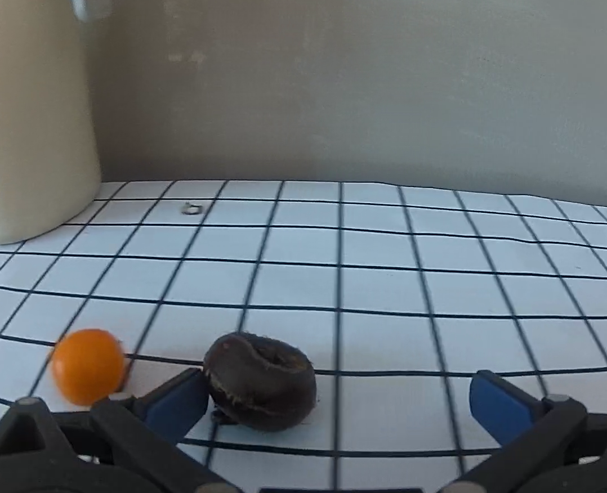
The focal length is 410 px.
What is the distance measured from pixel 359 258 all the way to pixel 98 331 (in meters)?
0.153

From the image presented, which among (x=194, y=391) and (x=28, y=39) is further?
(x=28, y=39)

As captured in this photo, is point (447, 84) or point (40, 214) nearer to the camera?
point (40, 214)

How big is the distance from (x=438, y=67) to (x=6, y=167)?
33.4 centimetres

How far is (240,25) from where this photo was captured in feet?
0.992

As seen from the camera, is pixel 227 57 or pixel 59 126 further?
pixel 227 57

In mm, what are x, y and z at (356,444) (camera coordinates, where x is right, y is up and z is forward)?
(19, -74, 144)

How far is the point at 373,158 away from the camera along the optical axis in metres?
0.349

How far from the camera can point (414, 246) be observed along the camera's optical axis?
260 millimetres

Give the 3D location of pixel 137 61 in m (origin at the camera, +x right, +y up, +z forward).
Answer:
(-0.147, 0.162, 0.320)

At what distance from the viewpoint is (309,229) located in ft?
0.908

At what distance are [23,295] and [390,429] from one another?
22.4 cm

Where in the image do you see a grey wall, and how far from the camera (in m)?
(465, 62), 0.299 m

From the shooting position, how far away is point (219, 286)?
22.8 centimetres

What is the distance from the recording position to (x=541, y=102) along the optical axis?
306 mm

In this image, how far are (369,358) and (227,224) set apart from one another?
0.146m

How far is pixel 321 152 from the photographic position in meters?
0.352

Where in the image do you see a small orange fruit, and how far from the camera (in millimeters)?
(89,366), 153 millimeters

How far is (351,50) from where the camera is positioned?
30.6cm

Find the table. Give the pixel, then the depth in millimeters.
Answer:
(521,276), 232 millimeters
